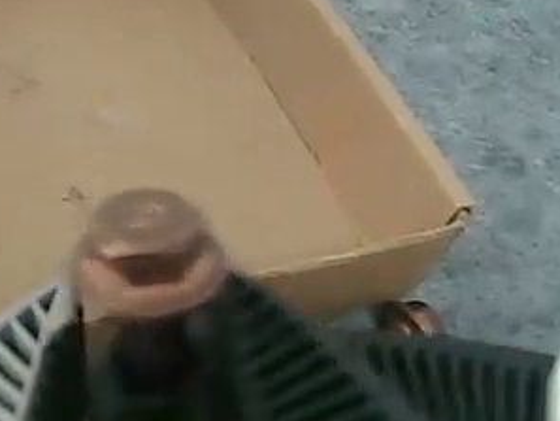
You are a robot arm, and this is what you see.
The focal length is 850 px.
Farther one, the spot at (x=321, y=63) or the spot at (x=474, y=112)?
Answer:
spot at (x=474, y=112)
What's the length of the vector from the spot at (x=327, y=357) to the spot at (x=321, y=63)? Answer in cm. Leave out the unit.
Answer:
20.7
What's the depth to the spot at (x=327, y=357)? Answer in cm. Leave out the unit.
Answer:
10.4
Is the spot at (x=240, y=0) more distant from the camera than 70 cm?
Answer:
no
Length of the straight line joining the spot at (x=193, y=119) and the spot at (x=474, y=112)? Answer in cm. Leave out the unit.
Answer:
11.7
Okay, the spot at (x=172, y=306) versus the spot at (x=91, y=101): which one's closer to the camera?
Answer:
spot at (x=172, y=306)
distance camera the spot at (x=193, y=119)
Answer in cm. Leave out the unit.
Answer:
30.9
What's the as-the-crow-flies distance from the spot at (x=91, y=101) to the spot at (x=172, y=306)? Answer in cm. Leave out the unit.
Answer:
20.8
